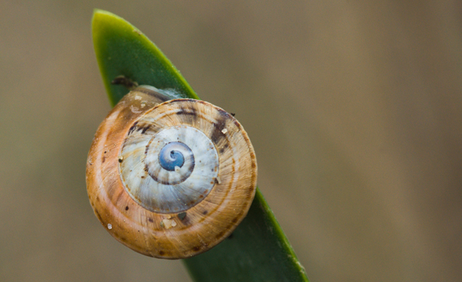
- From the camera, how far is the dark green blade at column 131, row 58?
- 3.6cm
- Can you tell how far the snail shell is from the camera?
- 3.2cm
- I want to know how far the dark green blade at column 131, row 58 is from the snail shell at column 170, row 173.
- 1.2cm
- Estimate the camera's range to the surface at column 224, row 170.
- 3.2cm
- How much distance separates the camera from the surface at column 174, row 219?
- 3.2cm
